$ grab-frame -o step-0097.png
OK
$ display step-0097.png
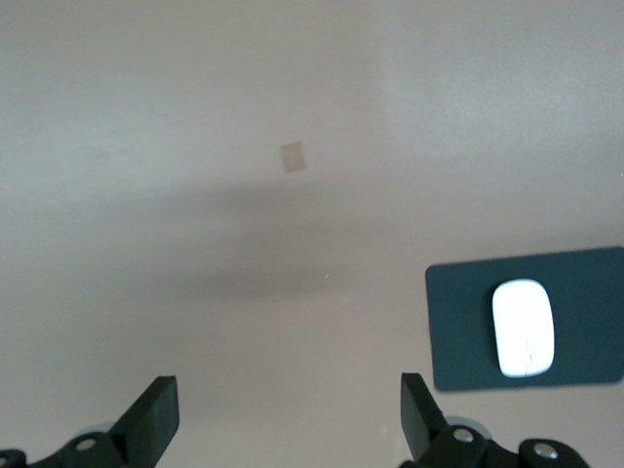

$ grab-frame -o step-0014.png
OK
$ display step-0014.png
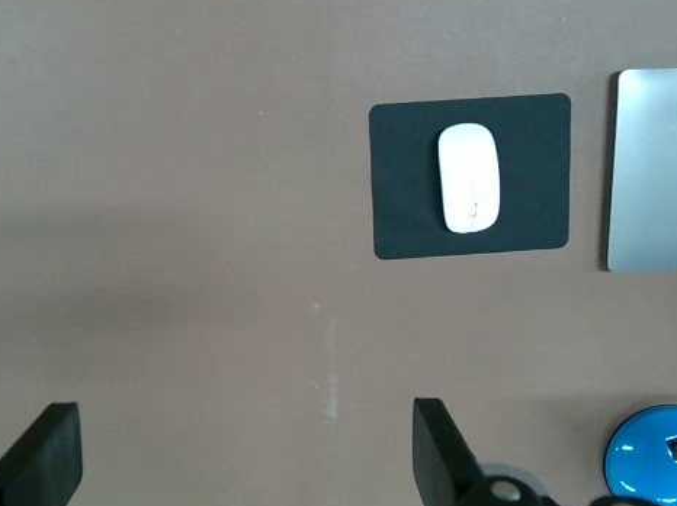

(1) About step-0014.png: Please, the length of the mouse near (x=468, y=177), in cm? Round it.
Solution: 11 centimetres
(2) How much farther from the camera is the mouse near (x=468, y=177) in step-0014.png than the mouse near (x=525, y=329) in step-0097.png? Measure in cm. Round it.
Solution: 16 centimetres
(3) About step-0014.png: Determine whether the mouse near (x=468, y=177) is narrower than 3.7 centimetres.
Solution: no
